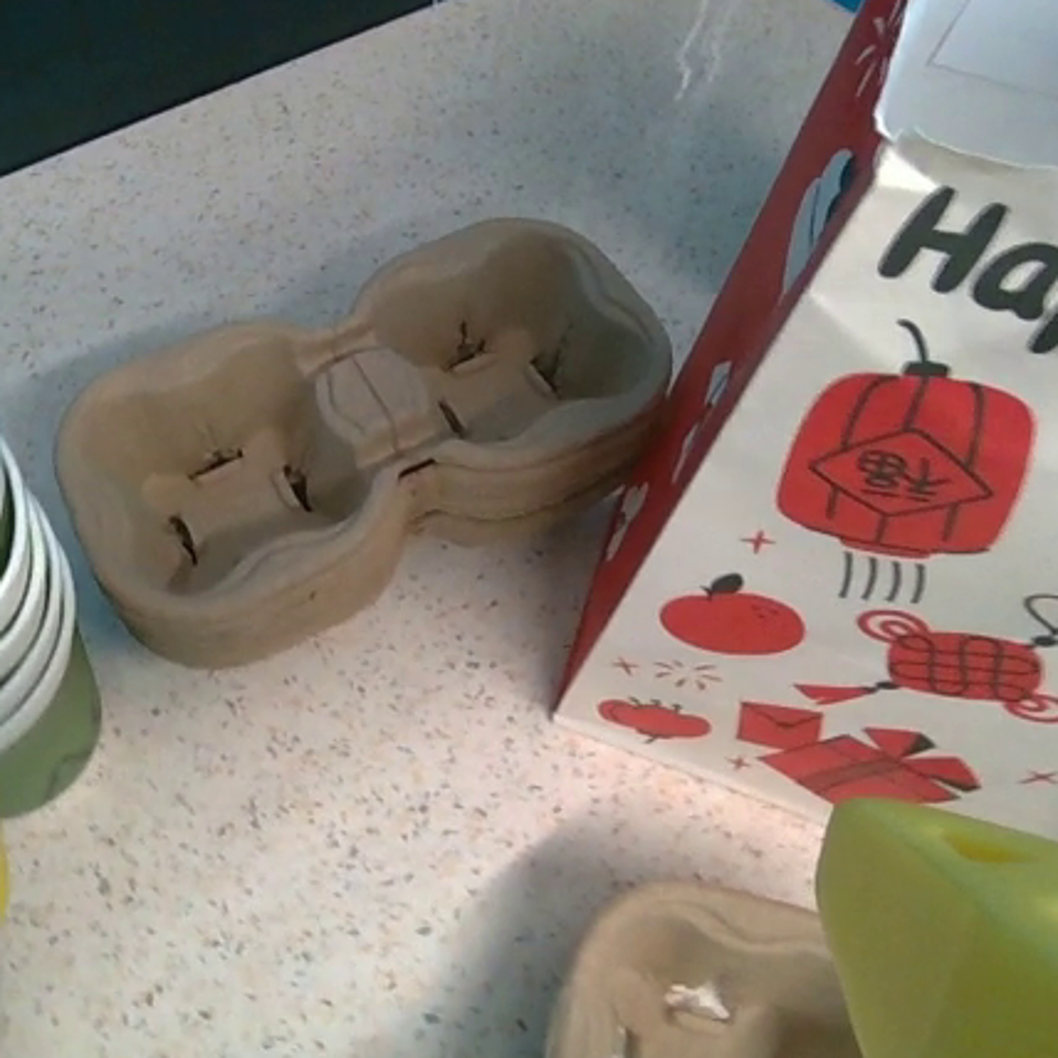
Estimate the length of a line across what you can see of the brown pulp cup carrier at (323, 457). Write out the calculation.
True span ≈ 21.1 cm
Edge pixels: (86, 553), (658, 324)
Span in pixels = sqrt((658 - 86)^2 + (553 - 324)^2) = 616 px
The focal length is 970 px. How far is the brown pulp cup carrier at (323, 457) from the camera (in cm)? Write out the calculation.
Distance = focal length * true span / span in pixels = 970 * 21.1 / 616 = 33.2 cm
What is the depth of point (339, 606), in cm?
32.3
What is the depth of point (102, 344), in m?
0.452
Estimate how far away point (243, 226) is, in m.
0.497
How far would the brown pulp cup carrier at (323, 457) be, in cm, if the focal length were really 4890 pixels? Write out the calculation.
Distance = focal length * true span / span in pixels = 4890 * 21.1 / 616 = 167.5 cm
